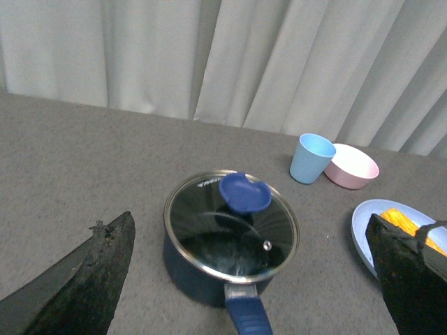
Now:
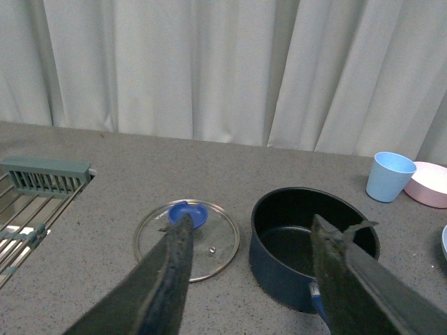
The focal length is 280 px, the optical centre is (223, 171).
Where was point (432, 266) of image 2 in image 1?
[341, 247]
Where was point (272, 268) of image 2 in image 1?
[185, 268]
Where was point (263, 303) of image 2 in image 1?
[176, 303]
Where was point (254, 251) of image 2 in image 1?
[168, 245]
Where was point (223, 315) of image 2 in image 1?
[128, 322]
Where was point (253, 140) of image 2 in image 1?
[178, 112]
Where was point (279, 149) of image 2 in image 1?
[205, 124]
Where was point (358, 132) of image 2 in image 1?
[286, 111]
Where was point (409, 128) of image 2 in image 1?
[332, 110]
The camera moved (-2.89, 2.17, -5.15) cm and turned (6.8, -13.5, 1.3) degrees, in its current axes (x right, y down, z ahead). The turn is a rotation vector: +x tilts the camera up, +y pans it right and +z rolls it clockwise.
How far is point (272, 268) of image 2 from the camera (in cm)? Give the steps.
Same point in image 1: (185, 268)
Lens distortion: small
Corrected for the turn = (185, 268) rotated by (-6.8, 13.5, -1.3) degrees = (254, 307)
Disparity in y = 307 - 268 = 39 px
Pixels from centre = 307 - 171 = 136 px
Depth = (focal length * move down - pixels from centre * move ahead) / disparity = (280 * 2.17 - 136 * (-5.15)) / 39 = (607.6 - (-700.4)) / 39 = 1308 / 39 = 33.5 cm
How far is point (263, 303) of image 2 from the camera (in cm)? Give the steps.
Same point in image 1: (176, 303)
Lens distortion: small
Corrected for the turn = (176, 303) rotated by (-6.8, 13.5, -1.3) degrees = (245, 345)
Disparity in y = 345 - 303 = 42 px
Pixels from centre = 345 - 171 = 174 px
Depth = (focal length * move down - pixels from centre * move ahead) / disparity = (280 * 2.17 - 174 * (-5.15)) / 42 = (607.6 - (-896.1)) / 42 = 1503.7 / 42 = 35.8 cm
